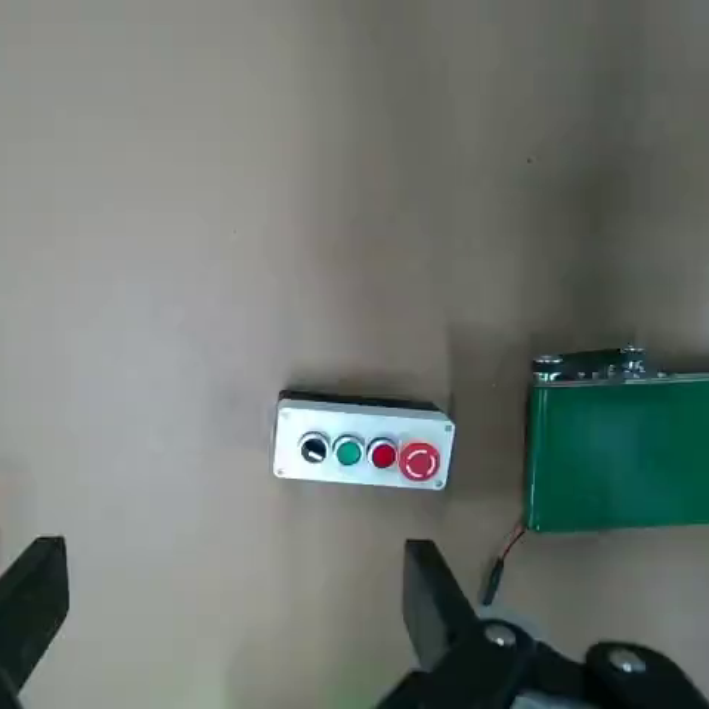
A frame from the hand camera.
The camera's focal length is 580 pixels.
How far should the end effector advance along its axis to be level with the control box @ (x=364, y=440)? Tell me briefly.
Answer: 38.9 cm ahead.
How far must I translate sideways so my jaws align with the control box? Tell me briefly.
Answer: Just about 9.2 cm right.
